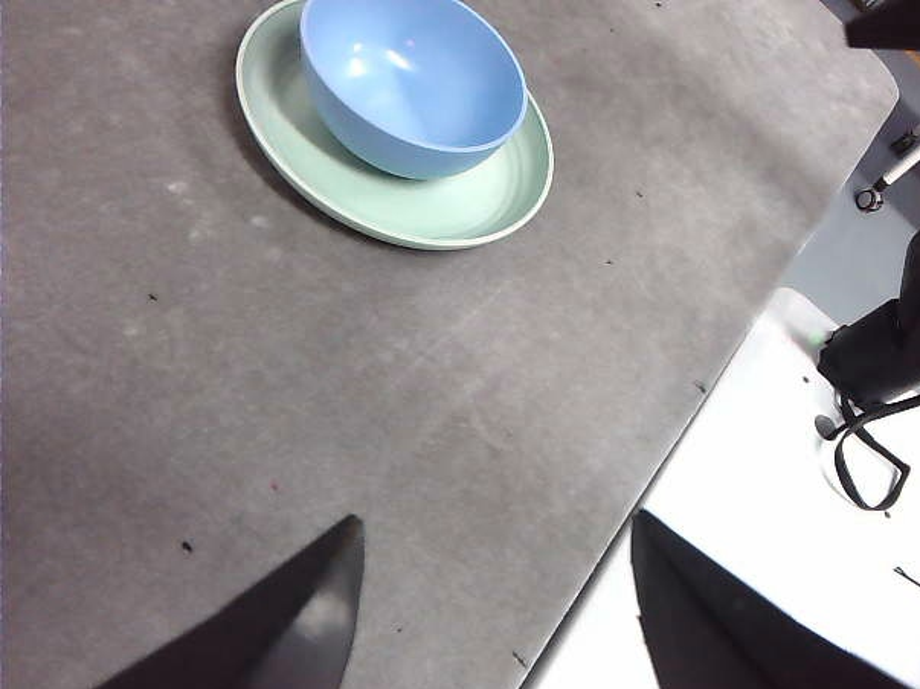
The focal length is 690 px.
The up/down move of the end effector in its own frame that lines it up with the blue bowl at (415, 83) is 0.086 meters up.
Getting the TCP in line with the green plate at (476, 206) takes 0.016 meters left and 0.011 meters up.
Relative to the gripper, the blue bowl is on the left.
The green plate lies ahead of the gripper tips, along the gripper axis, by 0.353 meters.
